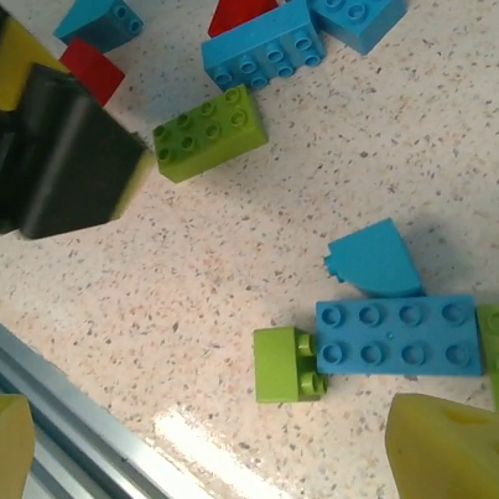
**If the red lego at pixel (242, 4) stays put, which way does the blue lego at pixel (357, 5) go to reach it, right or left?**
left

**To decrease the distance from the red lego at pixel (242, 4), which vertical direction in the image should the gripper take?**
up

